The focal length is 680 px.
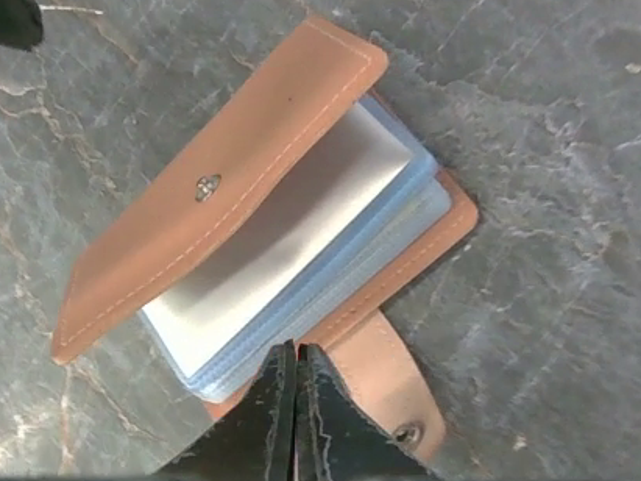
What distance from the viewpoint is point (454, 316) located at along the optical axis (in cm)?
19.8

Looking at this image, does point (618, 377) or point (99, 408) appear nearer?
point (618, 377)

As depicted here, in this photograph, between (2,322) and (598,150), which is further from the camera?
(2,322)

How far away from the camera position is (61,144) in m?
0.252

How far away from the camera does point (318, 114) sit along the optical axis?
148 mm

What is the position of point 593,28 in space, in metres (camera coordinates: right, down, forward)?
(0.078, -0.060, 0.197)

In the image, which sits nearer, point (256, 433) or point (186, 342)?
point (256, 433)

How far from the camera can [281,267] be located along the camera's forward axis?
0.604 feet

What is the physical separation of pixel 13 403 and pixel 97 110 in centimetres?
11.3

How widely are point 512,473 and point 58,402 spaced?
0.518 ft

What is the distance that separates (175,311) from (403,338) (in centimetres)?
6.8

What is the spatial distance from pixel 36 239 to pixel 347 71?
6.06 inches

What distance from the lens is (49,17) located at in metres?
0.262

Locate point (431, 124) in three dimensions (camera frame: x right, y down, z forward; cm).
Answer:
(3.3, -3.5, 20.8)

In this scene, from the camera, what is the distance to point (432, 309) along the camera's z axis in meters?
0.201

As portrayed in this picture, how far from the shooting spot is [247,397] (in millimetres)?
108

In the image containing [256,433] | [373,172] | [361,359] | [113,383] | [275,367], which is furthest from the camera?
[113,383]

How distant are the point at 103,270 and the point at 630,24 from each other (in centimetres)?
16.1

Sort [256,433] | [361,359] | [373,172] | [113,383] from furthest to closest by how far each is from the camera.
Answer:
[113,383] > [361,359] > [373,172] > [256,433]

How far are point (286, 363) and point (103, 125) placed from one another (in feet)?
0.504

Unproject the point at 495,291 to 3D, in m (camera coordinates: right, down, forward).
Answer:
(0.050, 0.015, 0.195)

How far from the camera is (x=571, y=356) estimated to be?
187 millimetres

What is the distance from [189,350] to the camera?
193mm
